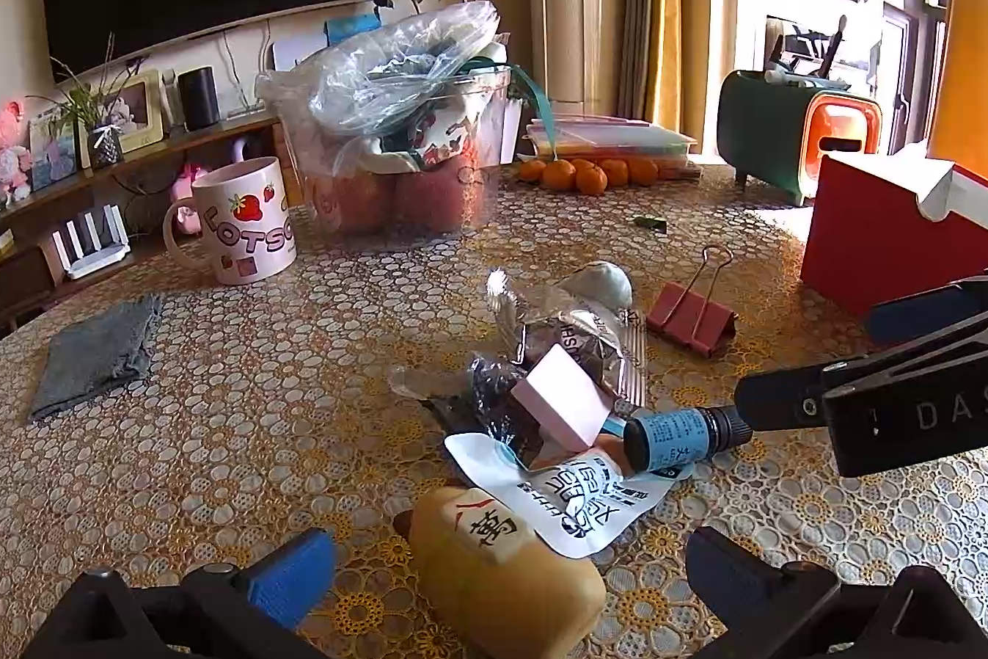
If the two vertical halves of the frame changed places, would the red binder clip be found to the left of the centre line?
yes
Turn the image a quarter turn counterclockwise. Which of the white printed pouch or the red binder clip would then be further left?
the red binder clip
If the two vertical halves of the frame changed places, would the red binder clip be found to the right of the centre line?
no
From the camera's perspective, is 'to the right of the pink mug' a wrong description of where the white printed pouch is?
no
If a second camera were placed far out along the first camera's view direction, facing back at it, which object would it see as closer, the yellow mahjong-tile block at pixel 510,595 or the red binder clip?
the red binder clip
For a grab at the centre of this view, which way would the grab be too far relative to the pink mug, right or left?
right
